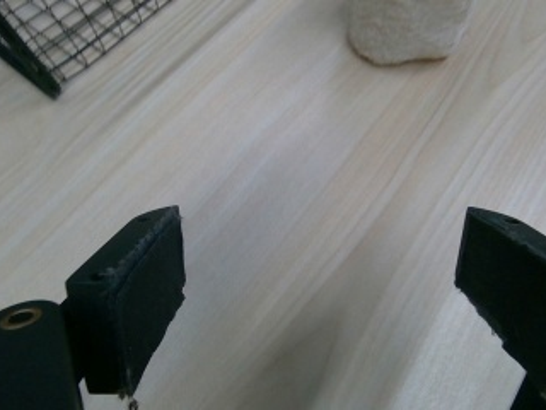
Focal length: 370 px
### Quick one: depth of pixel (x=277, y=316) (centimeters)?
Looks like 15 centimeters.

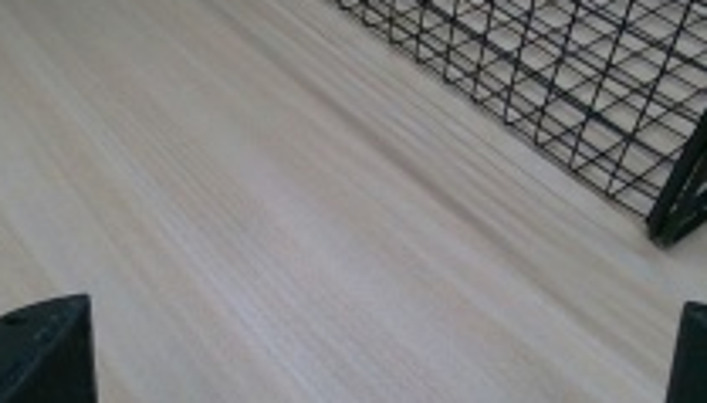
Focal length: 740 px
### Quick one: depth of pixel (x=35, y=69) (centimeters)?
Looks like 24 centimeters.

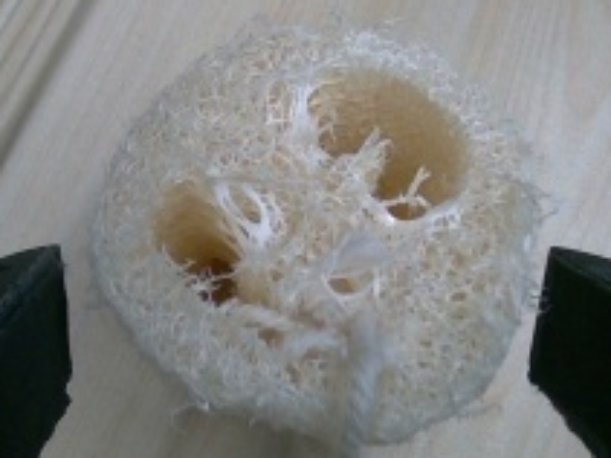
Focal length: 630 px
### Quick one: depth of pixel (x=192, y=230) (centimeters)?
Looks like 8 centimeters.

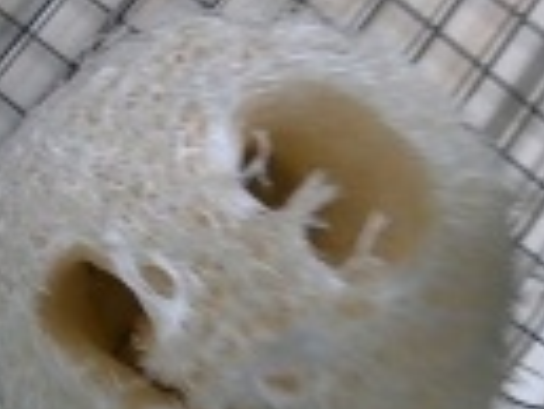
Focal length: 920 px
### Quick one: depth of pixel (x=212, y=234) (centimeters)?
Looks like 10 centimeters.

